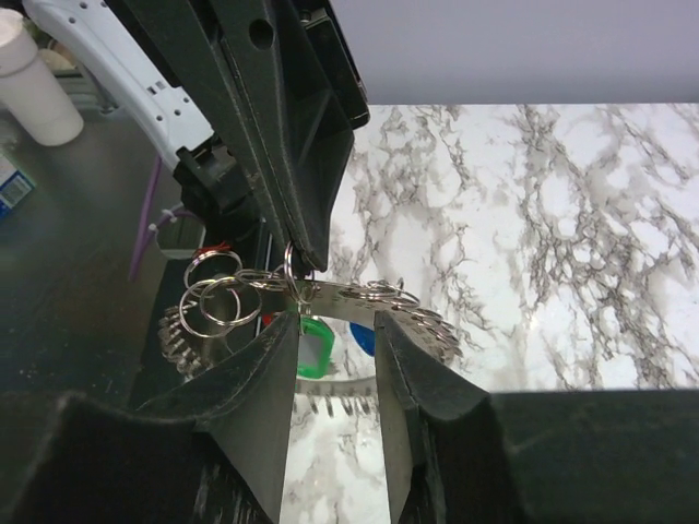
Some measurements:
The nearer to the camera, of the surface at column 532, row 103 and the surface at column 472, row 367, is the surface at column 472, row 367.
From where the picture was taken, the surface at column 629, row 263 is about 0.525 m away.
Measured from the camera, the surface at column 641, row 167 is 0.609 m away.
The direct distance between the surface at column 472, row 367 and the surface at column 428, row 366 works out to 0.395 m.
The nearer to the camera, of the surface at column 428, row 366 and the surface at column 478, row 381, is the surface at column 428, row 366.
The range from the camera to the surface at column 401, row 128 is 0.666 m.
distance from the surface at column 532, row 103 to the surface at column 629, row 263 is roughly 0.343 m
